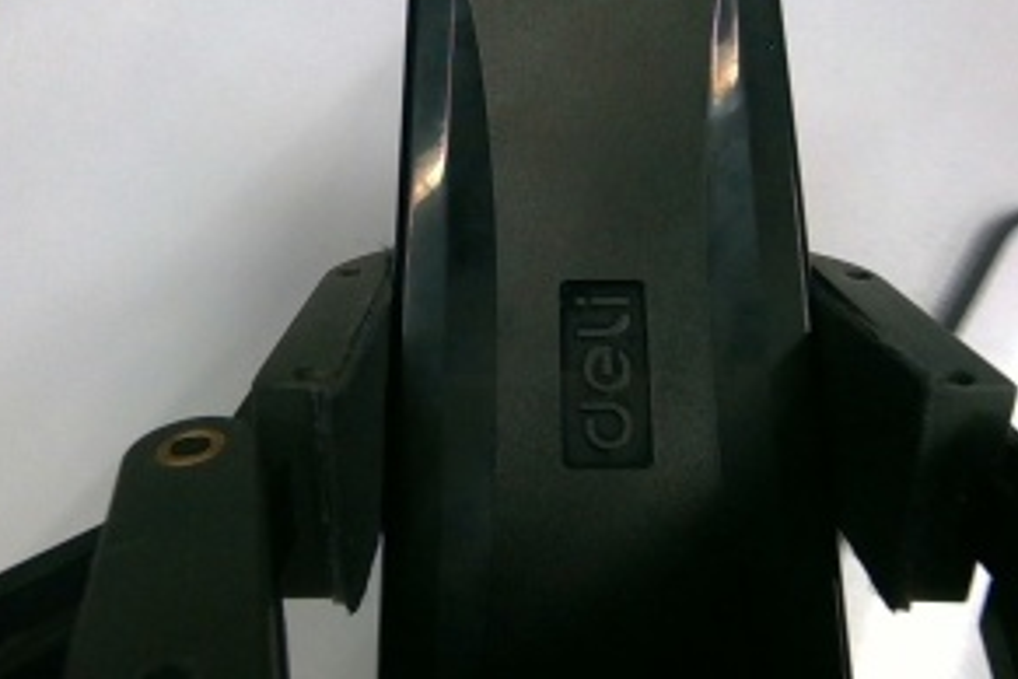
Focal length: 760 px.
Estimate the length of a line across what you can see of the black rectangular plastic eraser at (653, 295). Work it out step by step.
Real size ≈ 4.4 cm
Opposite edges: (397, 295), (802, 295)
Size in the image = 802 - 397 = 405 px
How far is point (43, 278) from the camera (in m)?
0.18
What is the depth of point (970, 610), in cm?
15.1
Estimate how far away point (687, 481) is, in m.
0.08
